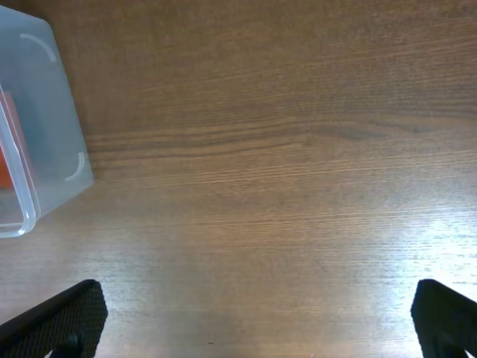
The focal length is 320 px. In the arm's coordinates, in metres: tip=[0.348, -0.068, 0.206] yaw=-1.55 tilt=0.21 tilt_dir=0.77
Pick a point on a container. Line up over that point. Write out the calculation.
Container: at (4, 38)
Spot straight below the gripper: (289, 153)
Error right in the image ≈ -0.216 m
Error up in the image ≈ 0.096 m
Image right, in the arm's axes = (cos(yaw), sin(yaw)) = (cos(-1.55), sin(-1.55)) = (0.021, -1.000)
Image up, in the arm's axes = (-sin(yaw), cos(yaw)) = (1.000, 0.021)
Move = error right * image right + error up * image up = -0.216 * (0.021, -1.000) + 0.096 * (1.000, 0.021) = (0.091, 0.218) m
New position = tip + move = (0.348, -0.068) + (0.091, 0.218) = (0.439, 0.150) m
Distance to move = sqrt(0.091^2 + 0.218^2) = 0.236 m
Already lined up (within 0.02 m)? 0.236 >= 0.02, so no
